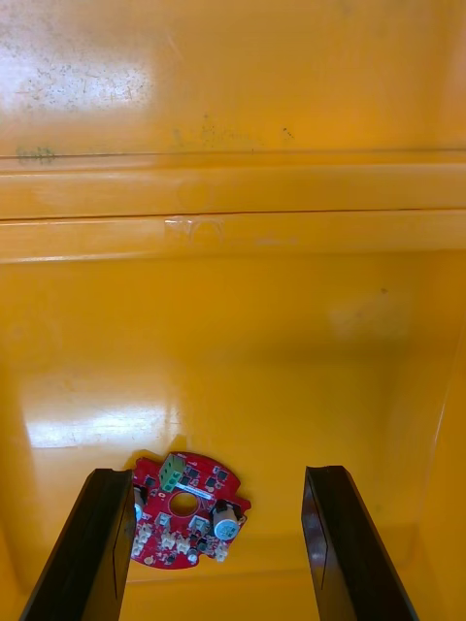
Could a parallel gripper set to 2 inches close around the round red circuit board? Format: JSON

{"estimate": false}

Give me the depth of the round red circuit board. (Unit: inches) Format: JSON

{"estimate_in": 10}

